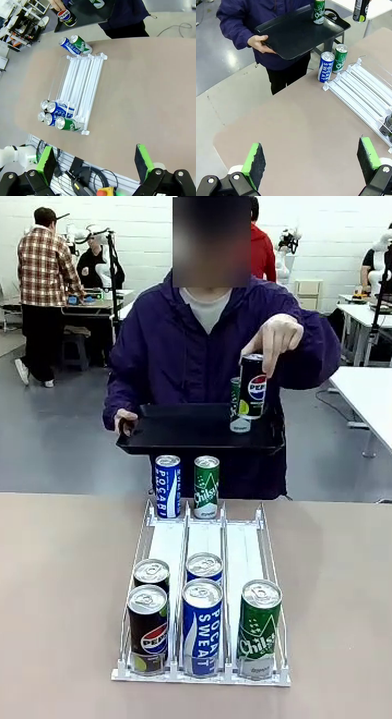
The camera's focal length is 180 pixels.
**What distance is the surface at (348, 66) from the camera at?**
74.1 cm

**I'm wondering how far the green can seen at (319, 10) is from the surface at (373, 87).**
41.8 cm

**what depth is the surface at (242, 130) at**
61.7 cm

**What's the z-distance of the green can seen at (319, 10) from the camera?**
70.9 cm

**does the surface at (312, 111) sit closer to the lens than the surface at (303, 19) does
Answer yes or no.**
yes

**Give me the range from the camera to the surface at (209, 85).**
180.8 cm

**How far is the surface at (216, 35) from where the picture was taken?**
230.9 cm

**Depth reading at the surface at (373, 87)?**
71.4 cm

